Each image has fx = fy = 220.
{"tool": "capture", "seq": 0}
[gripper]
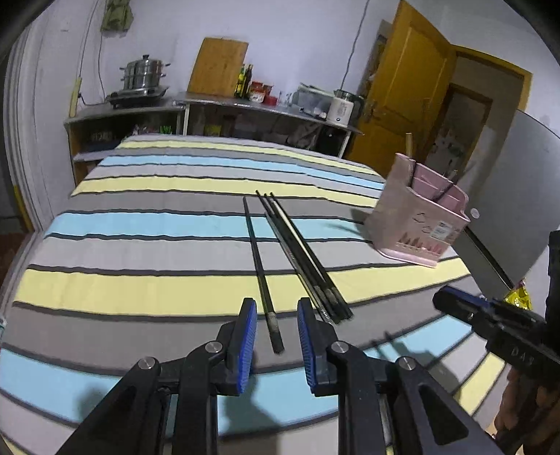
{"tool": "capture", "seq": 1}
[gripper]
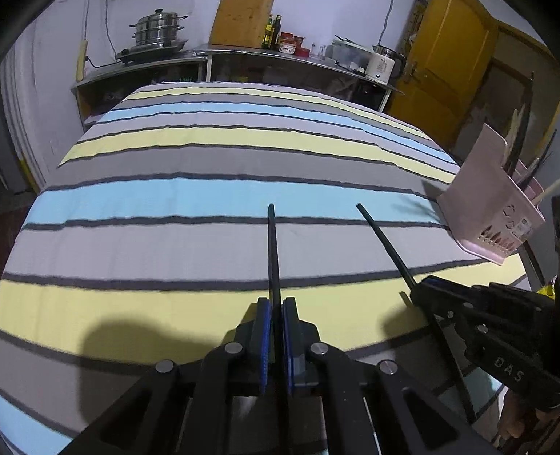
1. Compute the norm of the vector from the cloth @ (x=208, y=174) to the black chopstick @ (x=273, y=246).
0.091 m.
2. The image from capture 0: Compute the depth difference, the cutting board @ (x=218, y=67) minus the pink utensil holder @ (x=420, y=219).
0.889 m.
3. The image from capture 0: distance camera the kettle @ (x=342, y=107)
1.203 m.
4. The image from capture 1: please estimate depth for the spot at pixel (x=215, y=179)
0.185 m.
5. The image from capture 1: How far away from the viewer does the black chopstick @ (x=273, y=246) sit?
0.153 m.
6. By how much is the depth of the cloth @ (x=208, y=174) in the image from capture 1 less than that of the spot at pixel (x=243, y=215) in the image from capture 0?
0.116 m.
